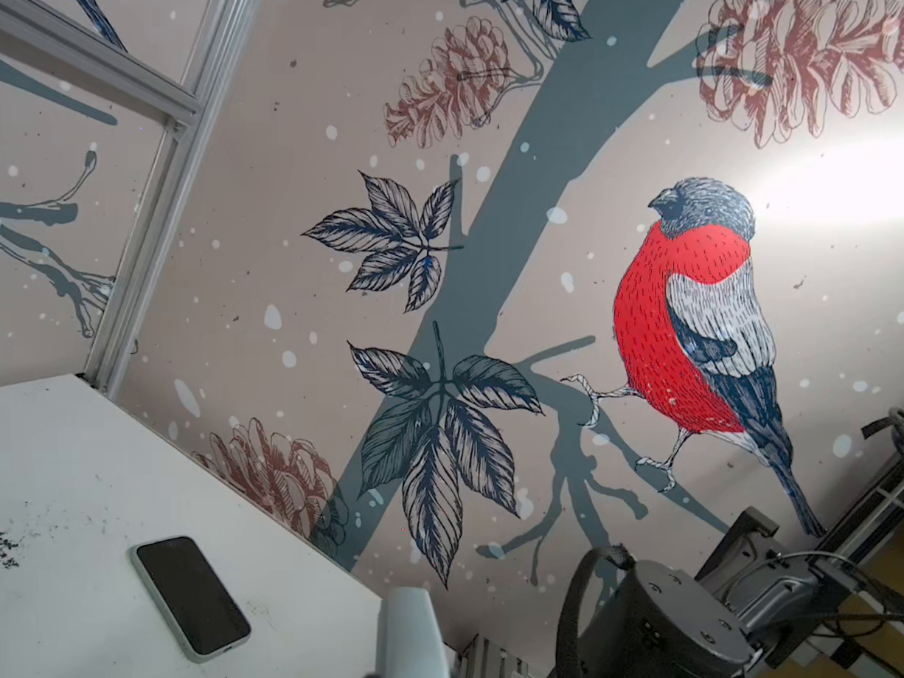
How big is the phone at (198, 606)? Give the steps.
True size ≈ 14.7 cm
Opposite edges: (157, 541), (226, 651)
Apparent size = √((226 − 157)² + (651 − 541)²) = 130 px
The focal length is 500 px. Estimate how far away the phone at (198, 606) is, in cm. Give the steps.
Distance = focal length × true size / apparent size = 500 × 14.7 / 130 = 56.5 cm
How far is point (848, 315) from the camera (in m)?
0.577
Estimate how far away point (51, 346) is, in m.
0.724
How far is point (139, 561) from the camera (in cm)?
54.4
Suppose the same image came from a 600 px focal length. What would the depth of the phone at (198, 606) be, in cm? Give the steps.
Distance = focal length × true size / apparent size = 600 × 14.7 / 130 = 67.8 cm
